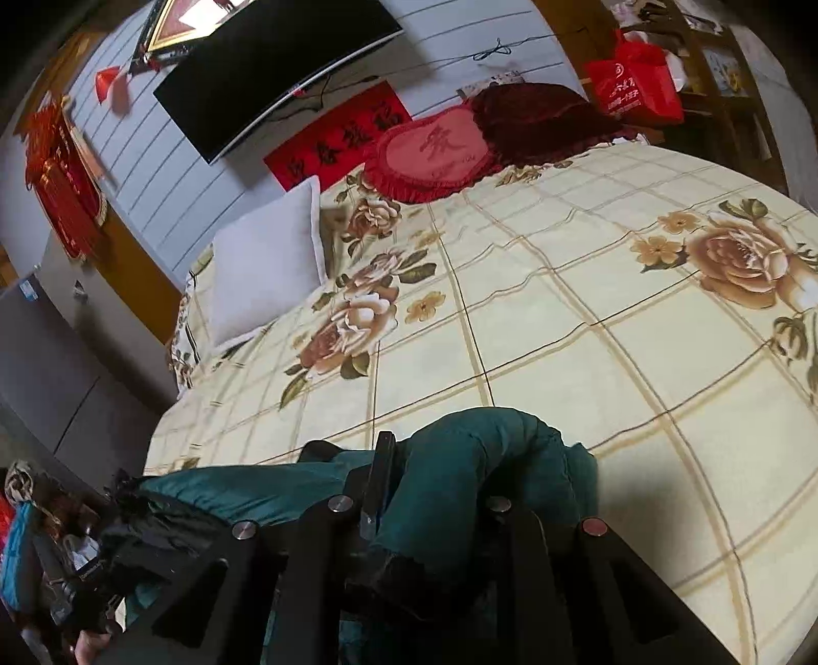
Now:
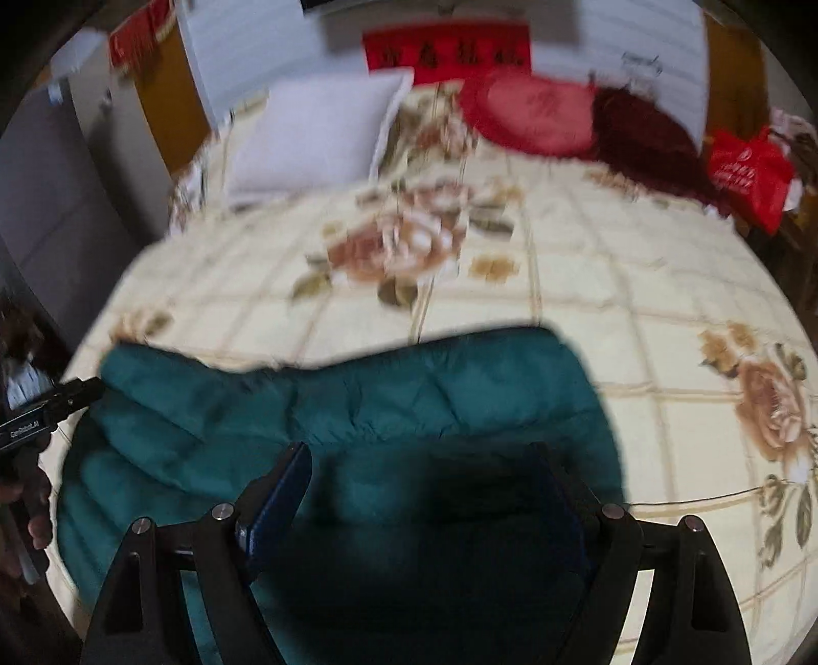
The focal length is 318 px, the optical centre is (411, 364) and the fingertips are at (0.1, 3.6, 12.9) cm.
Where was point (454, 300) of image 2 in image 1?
[398, 347]
